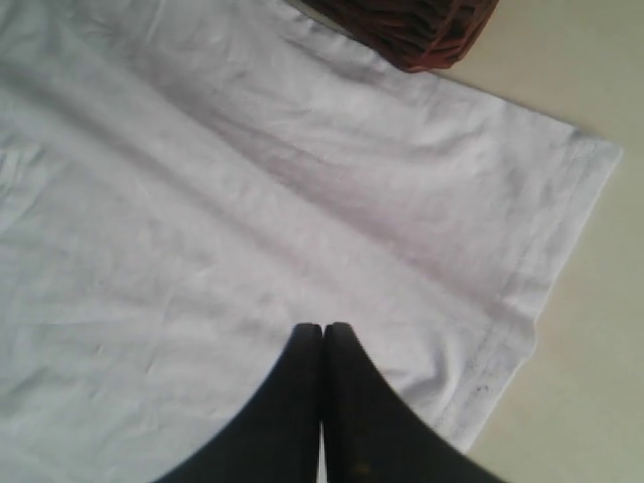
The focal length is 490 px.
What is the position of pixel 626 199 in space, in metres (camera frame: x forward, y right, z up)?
(0.265, 0.162, 0.012)

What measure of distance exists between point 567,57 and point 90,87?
0.284m

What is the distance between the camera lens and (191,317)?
0.288 m

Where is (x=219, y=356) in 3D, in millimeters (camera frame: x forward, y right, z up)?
(283, -57, -77)

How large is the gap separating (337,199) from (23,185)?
0.198 m

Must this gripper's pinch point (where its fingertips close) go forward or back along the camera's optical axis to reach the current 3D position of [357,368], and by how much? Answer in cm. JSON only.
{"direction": "back", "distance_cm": 2.7}

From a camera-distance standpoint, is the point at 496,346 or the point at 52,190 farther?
the point at 52,190

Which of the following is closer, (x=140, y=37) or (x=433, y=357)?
(x=433, y=357)

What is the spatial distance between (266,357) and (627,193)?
21.4 cm

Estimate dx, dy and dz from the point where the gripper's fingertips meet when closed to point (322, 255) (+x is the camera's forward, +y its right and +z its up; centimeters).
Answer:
(16.2, 0.2, 1.3)

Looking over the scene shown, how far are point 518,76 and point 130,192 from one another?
23.7 cm

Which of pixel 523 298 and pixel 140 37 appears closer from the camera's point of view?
pixel 523 298

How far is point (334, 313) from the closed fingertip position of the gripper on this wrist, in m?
0.158

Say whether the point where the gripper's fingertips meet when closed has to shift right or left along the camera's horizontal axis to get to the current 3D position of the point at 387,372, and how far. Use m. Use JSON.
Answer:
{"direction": "right", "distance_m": 0.038}

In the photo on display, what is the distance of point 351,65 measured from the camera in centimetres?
29.3

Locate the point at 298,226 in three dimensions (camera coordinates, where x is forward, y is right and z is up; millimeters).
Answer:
(286, -12, -3)

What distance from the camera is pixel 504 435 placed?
25.9 centimetres

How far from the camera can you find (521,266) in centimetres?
26.7

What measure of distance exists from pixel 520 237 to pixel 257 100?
0.170m

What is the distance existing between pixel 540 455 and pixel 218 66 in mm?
281

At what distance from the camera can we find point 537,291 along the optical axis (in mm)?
265

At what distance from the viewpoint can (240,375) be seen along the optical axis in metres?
0.280

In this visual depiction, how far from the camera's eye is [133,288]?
295 millimetres

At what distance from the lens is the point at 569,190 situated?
0.882 feet

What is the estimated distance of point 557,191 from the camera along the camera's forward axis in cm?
27.0
